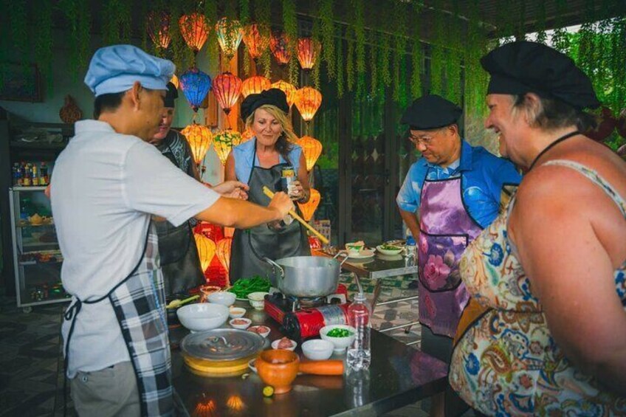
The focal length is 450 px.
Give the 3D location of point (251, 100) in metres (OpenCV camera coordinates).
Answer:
(-0.47, -0.82, 3.38)

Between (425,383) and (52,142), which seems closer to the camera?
(425,383)

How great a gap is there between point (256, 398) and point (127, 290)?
1.84 ft

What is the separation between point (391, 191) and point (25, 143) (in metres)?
6.54

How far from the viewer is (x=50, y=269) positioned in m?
6.48

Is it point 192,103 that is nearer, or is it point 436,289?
point 436,289

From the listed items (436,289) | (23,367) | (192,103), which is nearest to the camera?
(436,289)

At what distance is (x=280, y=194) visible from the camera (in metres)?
1.98

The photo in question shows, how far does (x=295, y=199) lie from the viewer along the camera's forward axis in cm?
307

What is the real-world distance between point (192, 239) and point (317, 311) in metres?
1.61

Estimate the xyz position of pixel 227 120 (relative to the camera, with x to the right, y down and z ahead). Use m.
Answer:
(-1.30, -1.33, 6.76)

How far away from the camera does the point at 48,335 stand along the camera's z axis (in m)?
5.09

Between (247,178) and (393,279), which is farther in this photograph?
(393,279)

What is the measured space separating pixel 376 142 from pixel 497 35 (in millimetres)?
6183

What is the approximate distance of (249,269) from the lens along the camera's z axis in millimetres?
3367

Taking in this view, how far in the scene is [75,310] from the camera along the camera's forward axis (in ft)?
4.90

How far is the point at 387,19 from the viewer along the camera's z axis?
2863 millimetres

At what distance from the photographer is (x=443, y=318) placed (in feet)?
8.80

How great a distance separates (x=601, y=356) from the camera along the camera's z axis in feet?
3.52

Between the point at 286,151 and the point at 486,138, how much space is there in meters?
5.83

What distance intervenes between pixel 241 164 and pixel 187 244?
743 mm

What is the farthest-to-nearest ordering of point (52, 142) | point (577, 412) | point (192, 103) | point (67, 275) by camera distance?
point (52, 142)
point (192, 103)
point (67, 275)
point (577, 412)

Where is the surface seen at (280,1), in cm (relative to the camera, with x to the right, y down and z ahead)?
(-24, -155, 333)
